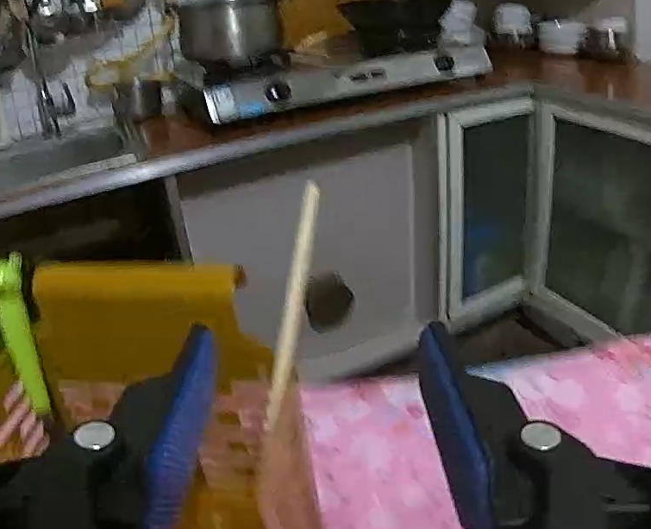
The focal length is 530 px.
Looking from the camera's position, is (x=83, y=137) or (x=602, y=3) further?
(x=602, y=3)

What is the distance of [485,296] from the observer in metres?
1.45

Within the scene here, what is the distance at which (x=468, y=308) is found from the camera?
143.1 centimetres

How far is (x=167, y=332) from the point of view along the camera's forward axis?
226 mm

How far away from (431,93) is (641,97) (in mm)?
497

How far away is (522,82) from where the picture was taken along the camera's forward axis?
46.68 inches

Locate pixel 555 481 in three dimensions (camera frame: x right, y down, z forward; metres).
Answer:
(0.033, 0.033, 0.068)

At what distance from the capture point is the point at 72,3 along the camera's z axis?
3.559 feet

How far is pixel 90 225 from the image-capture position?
3.180ft

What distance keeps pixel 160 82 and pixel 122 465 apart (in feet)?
4.48

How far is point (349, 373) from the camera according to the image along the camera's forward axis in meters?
1.33

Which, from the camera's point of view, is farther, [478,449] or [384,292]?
[384,292]

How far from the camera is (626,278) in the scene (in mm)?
1168

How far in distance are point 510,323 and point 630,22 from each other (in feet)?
3.41

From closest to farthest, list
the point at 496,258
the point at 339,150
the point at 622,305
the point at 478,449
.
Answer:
the point at 478,449 < the point at 339,150 < the point at 622,305 < the point at 496,258

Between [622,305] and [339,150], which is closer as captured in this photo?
[339,150]

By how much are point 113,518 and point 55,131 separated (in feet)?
4.37

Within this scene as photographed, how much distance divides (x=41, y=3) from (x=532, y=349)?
1.57 metres

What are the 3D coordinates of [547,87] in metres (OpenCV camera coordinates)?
(0.541, -0.412, 1.151)

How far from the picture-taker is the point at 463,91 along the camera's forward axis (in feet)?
3.70

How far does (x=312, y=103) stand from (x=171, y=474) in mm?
1027

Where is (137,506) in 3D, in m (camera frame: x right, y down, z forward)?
(-0.027, 0.036, 0.069)

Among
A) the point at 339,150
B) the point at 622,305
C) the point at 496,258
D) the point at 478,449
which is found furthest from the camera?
the point at 496,258
